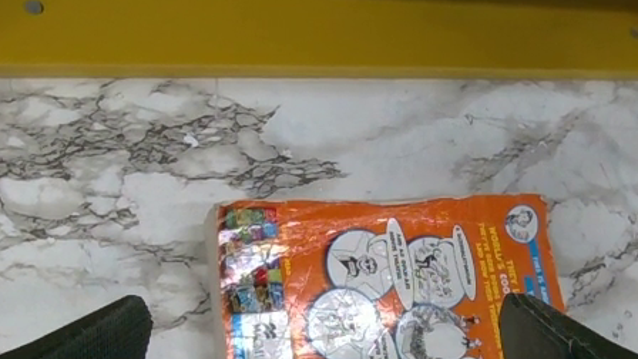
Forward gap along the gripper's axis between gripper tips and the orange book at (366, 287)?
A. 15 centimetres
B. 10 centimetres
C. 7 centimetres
B. 10 centimetres
